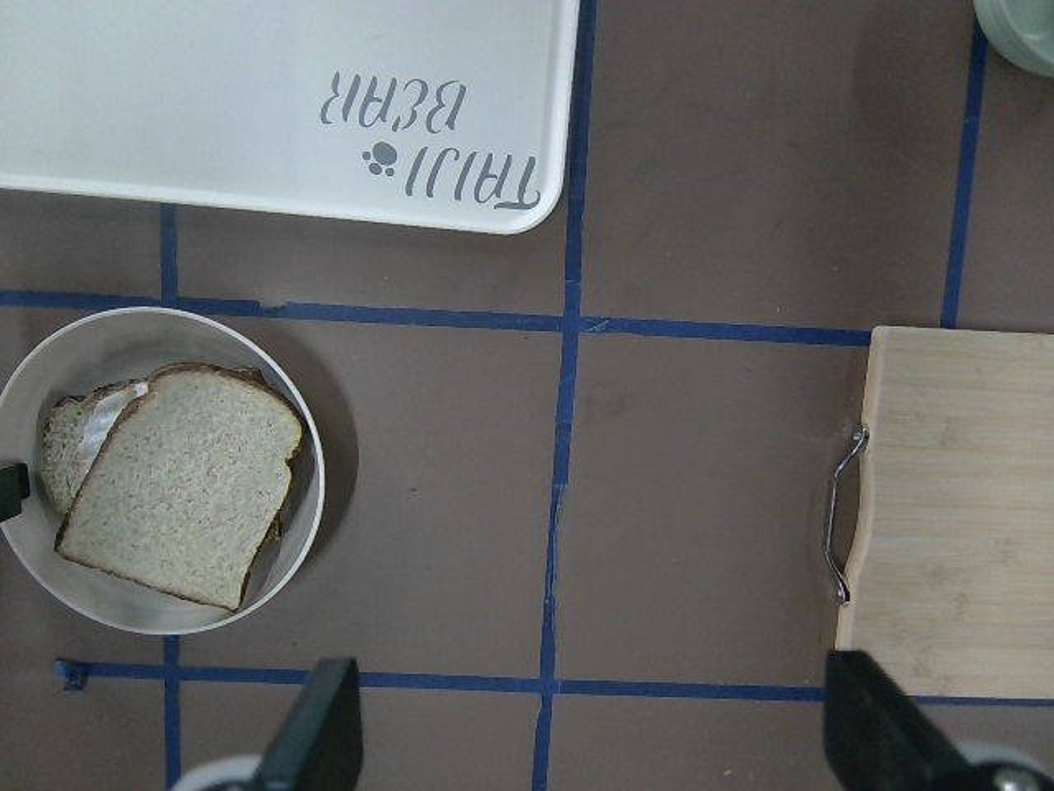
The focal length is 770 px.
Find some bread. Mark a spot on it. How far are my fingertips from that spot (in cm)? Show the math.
Where the fingertips would meet: pixel (586, 671), depth ≈ 16.0 cm
Bread: pixel (185, 490), depth ≈ 44.2 cm
Forward = object depth - fingertip depth = 44.2 - 16.0 = 28.2 cm
Right of the fingertips ≈ -21.1 cm
Down from the fingertips ≈ -0.3 cm
Distance = √(forward² + right² + down²) = √(28.2² + (-21.1)² + (-0.3)²) = 35.2 cm
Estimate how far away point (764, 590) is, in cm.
49.9
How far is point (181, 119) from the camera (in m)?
0.447
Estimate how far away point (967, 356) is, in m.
0.464
